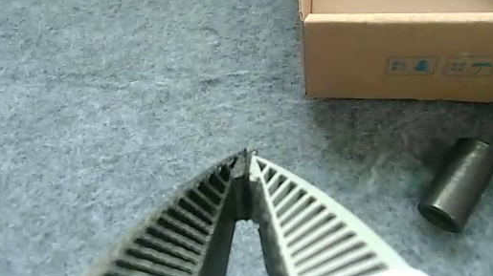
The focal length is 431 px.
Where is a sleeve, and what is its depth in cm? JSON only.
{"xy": [459, 184], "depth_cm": 16.3}
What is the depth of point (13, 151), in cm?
21.0
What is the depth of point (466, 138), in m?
0.17
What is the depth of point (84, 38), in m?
0.24
